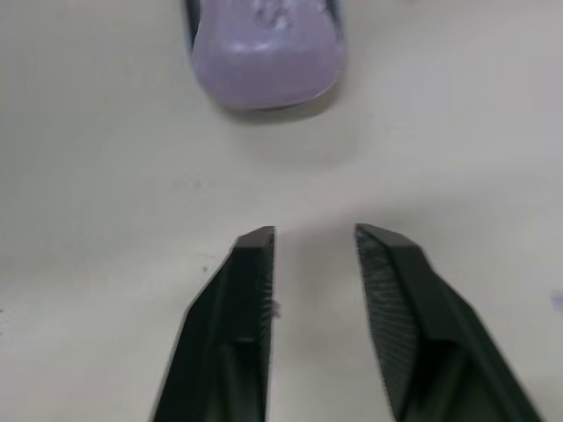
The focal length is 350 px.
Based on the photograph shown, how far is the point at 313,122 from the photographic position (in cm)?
11.9

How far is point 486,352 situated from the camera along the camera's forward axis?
61 millimetres

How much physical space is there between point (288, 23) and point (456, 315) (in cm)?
8.3

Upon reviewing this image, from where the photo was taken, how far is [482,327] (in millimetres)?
64

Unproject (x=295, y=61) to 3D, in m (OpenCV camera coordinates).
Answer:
(0.003, -0.042, 0.096)

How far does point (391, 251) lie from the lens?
7.4 centimetres

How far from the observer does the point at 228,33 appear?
3.69 inches

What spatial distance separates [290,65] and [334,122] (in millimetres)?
29

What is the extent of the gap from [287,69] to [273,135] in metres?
0.026

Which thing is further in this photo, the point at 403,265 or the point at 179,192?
the point at 179,192

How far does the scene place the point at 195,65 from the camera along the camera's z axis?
10.1 centimetres

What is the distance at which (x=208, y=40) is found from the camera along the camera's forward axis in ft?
0.314

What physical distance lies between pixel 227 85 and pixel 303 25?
0.027 meters

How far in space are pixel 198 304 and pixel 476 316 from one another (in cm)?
5.4

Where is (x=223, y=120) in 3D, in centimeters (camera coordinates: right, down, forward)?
(-2.1, -3.2, 11.9)

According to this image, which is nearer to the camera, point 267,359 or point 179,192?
point 267,359

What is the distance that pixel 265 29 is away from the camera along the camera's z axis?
0.305 ft

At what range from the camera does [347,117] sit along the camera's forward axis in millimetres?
118

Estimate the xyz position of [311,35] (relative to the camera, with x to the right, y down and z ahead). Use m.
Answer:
(0.008, -0.049, 0.095)
